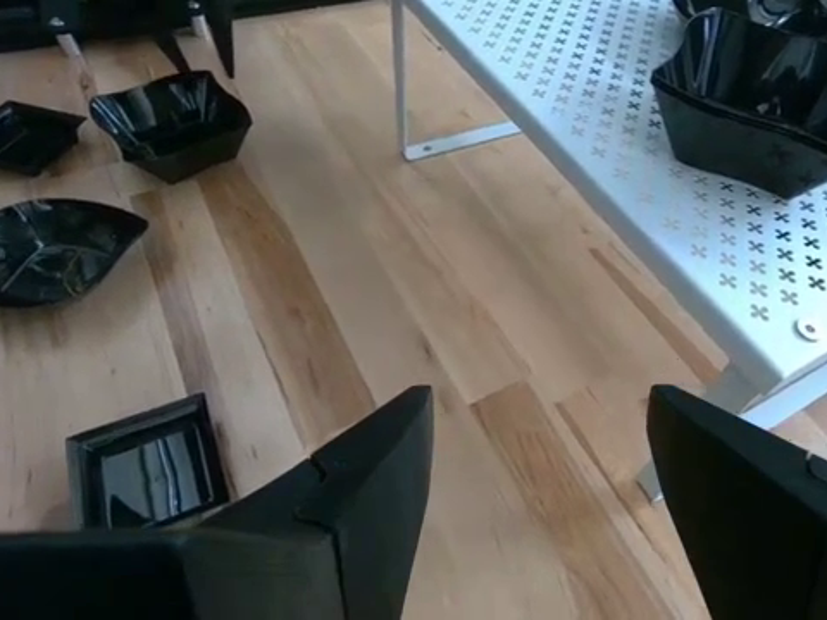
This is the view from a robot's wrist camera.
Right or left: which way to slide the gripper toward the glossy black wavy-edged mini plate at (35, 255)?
left
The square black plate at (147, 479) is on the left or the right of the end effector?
left
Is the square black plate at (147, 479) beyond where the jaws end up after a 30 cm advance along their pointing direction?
no
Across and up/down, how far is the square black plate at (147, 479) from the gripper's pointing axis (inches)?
left by 7 in, down by 4 in
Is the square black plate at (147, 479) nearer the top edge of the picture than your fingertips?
no
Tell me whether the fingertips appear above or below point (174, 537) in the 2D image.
above
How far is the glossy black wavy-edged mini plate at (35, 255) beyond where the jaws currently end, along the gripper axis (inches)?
9 in
